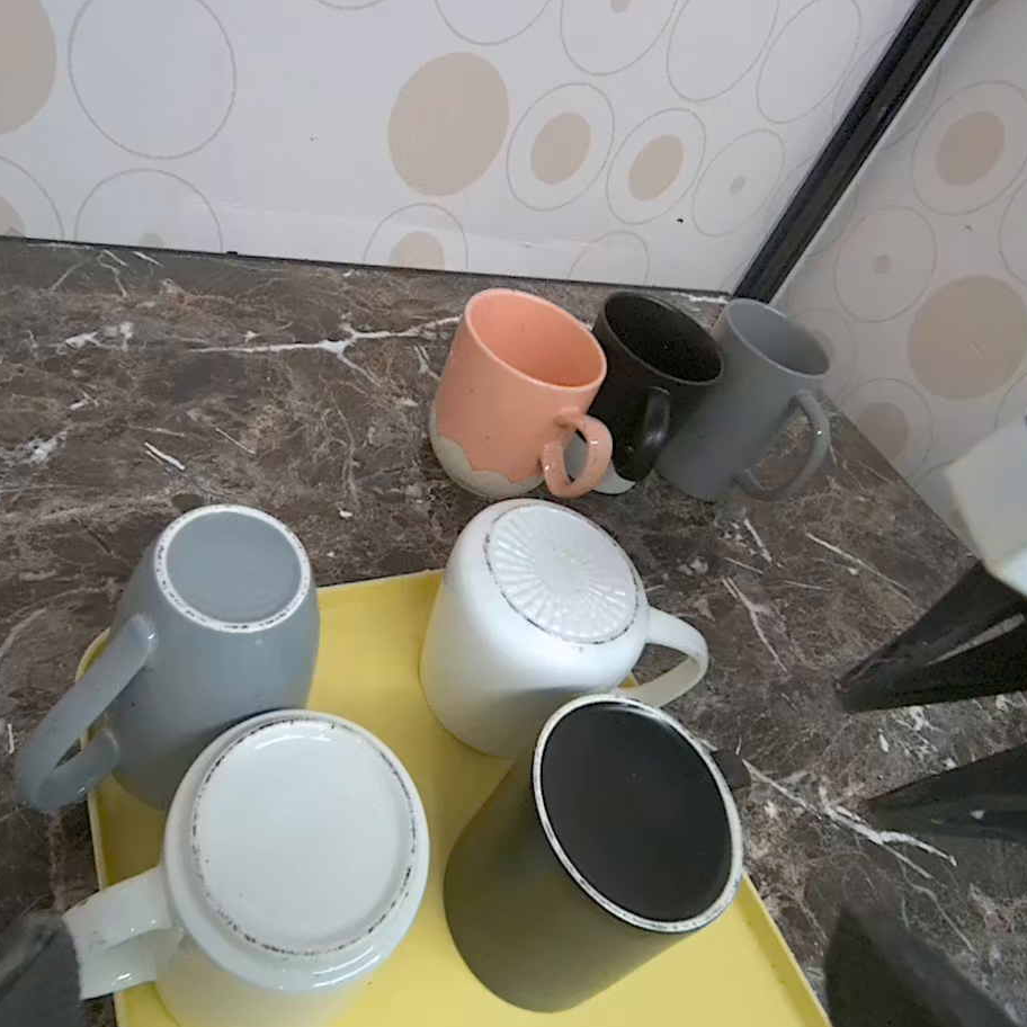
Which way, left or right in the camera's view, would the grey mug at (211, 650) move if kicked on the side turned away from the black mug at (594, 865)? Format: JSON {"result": "right"}
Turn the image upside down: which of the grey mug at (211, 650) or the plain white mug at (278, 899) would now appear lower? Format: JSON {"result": "the grey mug"}
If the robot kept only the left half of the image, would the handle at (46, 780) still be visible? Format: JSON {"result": "yes"}
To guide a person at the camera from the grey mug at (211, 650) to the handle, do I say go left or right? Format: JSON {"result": "left"}
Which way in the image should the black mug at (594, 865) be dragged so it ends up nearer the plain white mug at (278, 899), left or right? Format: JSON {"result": "left"}
